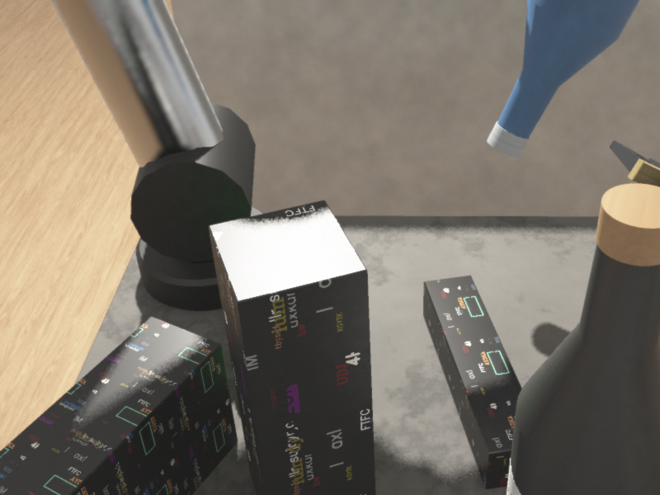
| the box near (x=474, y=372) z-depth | 24 in |
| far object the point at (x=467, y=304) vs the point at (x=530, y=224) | the point at (x=530, y=224) |
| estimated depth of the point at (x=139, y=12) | 25 in |
